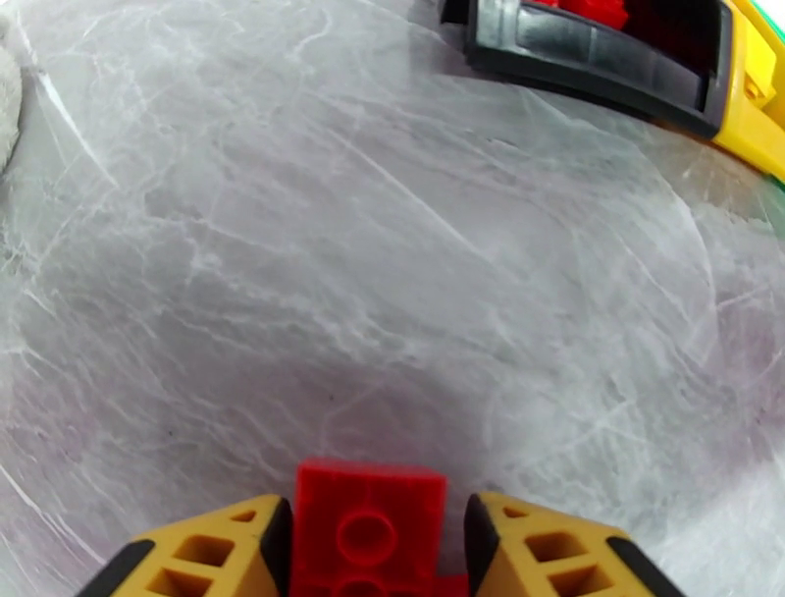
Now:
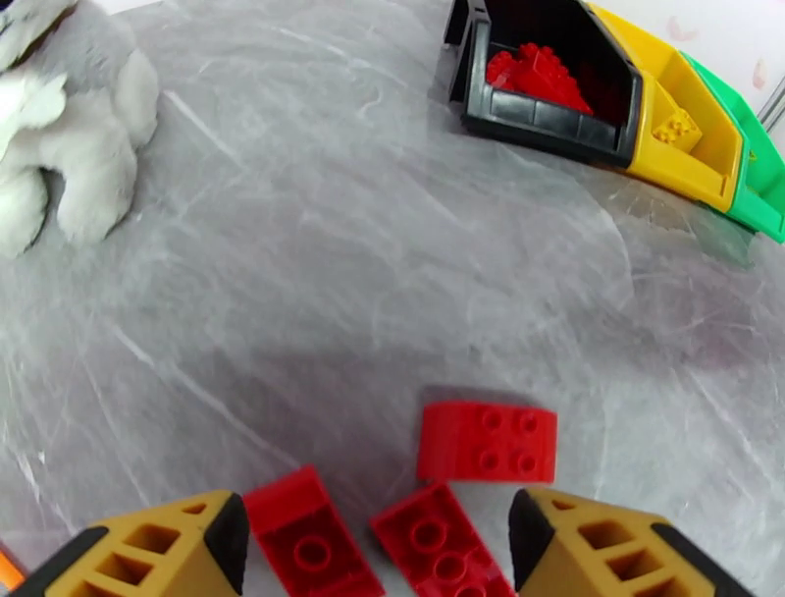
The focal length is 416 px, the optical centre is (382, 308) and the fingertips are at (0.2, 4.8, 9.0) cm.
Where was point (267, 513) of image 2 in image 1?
out of view
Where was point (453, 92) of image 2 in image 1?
[447, 9]
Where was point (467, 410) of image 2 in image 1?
out of view
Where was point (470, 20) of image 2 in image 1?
out of view
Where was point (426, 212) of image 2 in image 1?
[409, 231]
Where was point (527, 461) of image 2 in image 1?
out of view
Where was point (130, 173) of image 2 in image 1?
out of view
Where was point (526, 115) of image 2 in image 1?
[576, 48]
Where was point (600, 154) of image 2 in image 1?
[681, 116]
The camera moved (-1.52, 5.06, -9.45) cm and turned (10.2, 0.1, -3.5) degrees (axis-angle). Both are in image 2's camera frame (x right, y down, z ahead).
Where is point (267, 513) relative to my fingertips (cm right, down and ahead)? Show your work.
Same point in image 1: out of view, so can't triangulate
Depth by eye ≈ 13.1 cm
Right of the camera ≈ -4.1 cm
Down from the camera ≈ 7.3 cm
Offset = (right, down, depth) - fingertips = (-4.1, 7.3, 13.1) - (0.2, 4.8, 9.0) = (-4.3, 2.5, 4.1) cm
Between the fingers? no
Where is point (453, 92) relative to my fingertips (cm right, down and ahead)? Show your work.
Same point in image 1: (447, 9)
Lens distortion: too large to triangulate
Depth by eye ≈ 25.0 cm
Right of the camera ≈ 4.9 cm
Down from the camera ≈ -14.7 cm
Offset = (right, down, depth) - fingertips = (4.9, -14.7, 25.0) - (0.2, 4.8, 9.0) = (4.7, -19.5, 16.0) cm
Between the fingers? no
